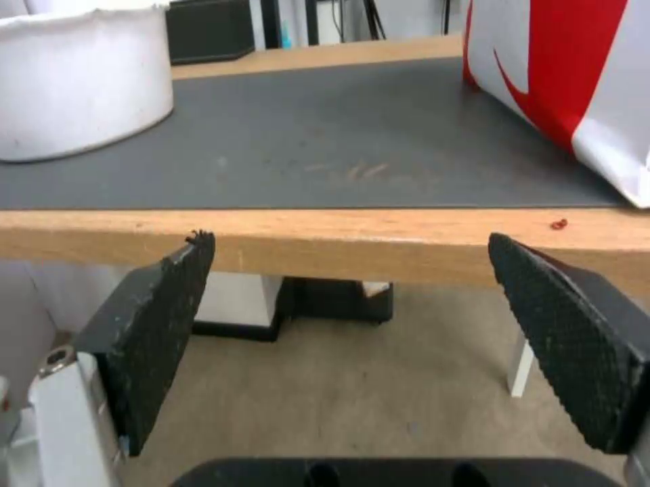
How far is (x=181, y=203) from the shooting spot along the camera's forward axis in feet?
0.85

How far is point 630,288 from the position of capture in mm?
178

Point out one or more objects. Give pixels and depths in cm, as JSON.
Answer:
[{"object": "bowl", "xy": [82, 76], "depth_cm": 31.5}, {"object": "bag", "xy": [569, 74], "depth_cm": 19.9}]

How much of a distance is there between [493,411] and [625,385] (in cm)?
113.7

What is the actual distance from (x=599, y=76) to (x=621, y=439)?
170 millimetres

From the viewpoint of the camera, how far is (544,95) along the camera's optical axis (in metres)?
0.23

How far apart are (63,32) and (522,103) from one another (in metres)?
0.40

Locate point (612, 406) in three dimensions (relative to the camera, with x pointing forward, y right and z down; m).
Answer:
(0.072, 0.063, 0.028)

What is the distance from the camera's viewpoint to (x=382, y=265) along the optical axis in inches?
8.08

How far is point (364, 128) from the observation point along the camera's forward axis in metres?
0.34

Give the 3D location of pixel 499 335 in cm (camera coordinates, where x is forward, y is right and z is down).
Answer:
(123.1, 65.2, 27.0)

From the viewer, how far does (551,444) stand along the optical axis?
944 millimetres

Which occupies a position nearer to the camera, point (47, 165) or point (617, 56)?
point (617, 56)

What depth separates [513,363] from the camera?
106.7 centimetres

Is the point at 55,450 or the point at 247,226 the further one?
the point at 247,226

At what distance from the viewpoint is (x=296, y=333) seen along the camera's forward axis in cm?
132.2

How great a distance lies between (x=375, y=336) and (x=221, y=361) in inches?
23.41

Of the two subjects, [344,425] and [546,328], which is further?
[344,425]
